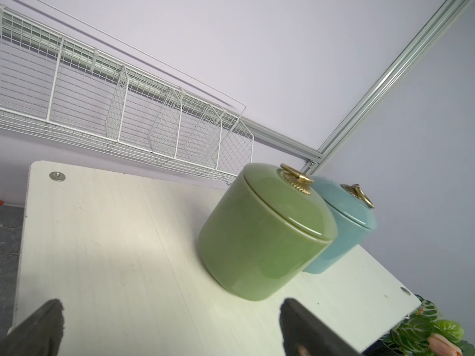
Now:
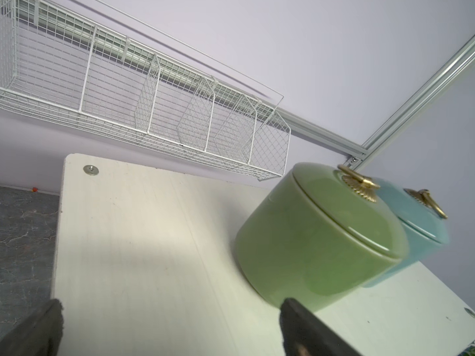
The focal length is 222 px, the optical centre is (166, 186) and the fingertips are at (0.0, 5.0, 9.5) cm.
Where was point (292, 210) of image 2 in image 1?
[244, 206]
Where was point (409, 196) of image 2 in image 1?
[344, 190]
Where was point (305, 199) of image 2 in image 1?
[253, 195]
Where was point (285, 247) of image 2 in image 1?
[240, 239]
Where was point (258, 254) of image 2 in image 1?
[218, 247]
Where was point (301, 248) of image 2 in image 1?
[252, 239]
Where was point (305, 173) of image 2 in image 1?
[253, 172]
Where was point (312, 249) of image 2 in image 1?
[261, 239]
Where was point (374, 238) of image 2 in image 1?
[309, 225]
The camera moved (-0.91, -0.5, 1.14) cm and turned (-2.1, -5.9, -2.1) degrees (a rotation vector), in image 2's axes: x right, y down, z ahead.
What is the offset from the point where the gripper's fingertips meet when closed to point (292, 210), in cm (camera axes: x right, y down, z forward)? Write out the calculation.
Same point in image 1: (244, 206)
Lens distortion: small
Without the rotation = (244, 206) rotated by (2.1, 5.9, 2.1) degrees = (270, 202)
Disparity in x = 270 - 292 = -22 px
Pixels from centre = 270 - 166 = 104 px
Depth = (focal length * move right - pixels from centre * move ahead) / disparity = (222 * (-0.91) - 104 * 1.14) / (-22) = (-202.02 - 118.56) / (-22) = -320.58 / (-22) = 14.6 cm
Right of the camera = (x - centre x) * depth / focal length = (292 - 166) * 14.6 / 222 = 8.3 cm
Down from the camera = (y - centre y) * depth / focal length = (210 - 186) * 14.6 / 222 = 1.6 cm
From the fingertips = (right, down, depth) - fingertips = (8.3, 1.6, 14.6) - (0.0, 5.0, 9.5) = (8.3, -3.4, 5.1) cm
Is that point where the fingertips would close? no
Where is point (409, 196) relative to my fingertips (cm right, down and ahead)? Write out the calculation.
Same point in image 1: (344, 190)
Lens distortion: small
Without the rotation = (344, 190) rotated by (2.1, 5.9, 2.1) degrees = (385, 189)
Disparity in x = 385 - 409 = -24 px
Pixels from centre = 385 - 166 = 219 px
Depth = (focal length * move right - pixels from centre * move ahead) / disparity = (222 * (-0.91) - 219 * 1.14) / (-24) = (-202.02 - 249.66) / (-24) = -451.68 / (-24) = 18.8 cm
Right of the camera = (x - centre x) * depth / focal length = (409 - 166) * 18.8 / 222 = 20.6 cm
Down from the camera = (y - centre y) * depth / focal length = (196 - 186) * 18.8 / 222 = 0.8 cm
From the fingertips = (right, down, depth) - fingertips = (20.6, 0.8, 18.8) - (0.0, 5.0, 9.5) = (20.6, -4.2, 9.3) cm
Is that point where the fingertips would close? no
